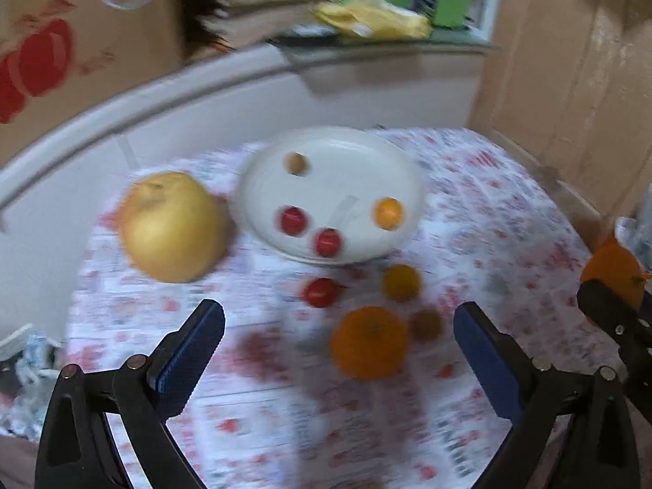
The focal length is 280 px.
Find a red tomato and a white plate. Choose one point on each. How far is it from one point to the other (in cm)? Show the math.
Red tomato: at (321, 293), depth ≈ 20.6 cm
White plate: at (354, 169), depth ≈ 31.5 cm
Difference in the image plane ≈ 11.8 cm
Depth difference = 31.5 − 20.6 = 10.9 cm
Straight-line distance = √(difference in the image plane² + depth difference²) = √(11.8² + 10.9²) = 16.1 cm
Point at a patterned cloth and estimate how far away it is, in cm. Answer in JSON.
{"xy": [273, 429], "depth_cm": 14.9}
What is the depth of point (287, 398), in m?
0.165
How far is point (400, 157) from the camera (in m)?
0.309
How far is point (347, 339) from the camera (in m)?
0.164
